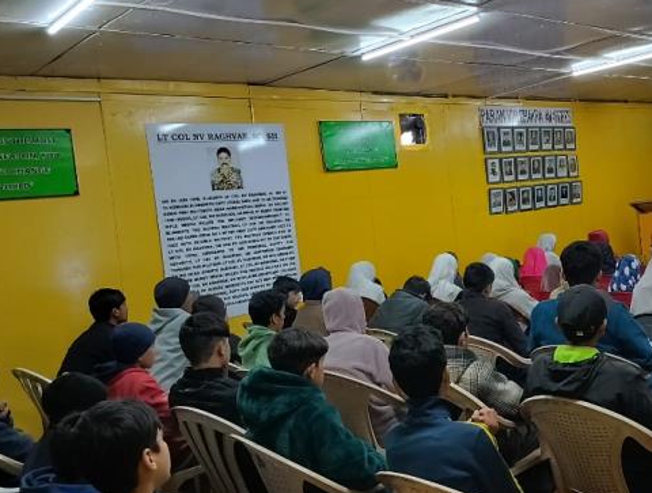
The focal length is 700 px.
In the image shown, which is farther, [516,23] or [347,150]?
[347,150]

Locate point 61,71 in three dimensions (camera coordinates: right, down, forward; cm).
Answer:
(-190, -128, 533)

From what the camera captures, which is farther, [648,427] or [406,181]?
[406,181]

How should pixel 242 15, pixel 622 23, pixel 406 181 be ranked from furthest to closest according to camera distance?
1. pixel 406 181
2. pixel 622 23
3. pixel 242 15

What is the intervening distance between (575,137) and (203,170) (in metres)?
5.51

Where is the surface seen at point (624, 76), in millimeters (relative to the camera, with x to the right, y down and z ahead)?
(3469, -1980, 7781)

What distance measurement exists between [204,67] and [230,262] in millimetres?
1627

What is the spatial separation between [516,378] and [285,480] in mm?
1741

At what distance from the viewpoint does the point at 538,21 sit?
4972 millimetres

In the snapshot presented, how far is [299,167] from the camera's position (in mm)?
6654

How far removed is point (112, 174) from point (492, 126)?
4.64 m

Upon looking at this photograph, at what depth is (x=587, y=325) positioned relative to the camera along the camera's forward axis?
2.32 m

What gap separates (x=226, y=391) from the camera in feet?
9.48

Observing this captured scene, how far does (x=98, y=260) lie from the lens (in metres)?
5.56

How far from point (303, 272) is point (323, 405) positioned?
424 cm

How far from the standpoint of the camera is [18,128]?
5.28 m

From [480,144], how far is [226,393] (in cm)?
607

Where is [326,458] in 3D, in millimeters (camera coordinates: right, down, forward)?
(6, 670, 2220)

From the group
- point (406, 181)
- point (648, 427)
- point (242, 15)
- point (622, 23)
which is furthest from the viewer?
point (406, 181)

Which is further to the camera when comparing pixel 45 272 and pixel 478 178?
pixel 478 178

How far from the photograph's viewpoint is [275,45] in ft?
16.7

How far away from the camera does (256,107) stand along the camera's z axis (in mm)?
6450

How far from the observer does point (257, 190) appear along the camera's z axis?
6.34 meters
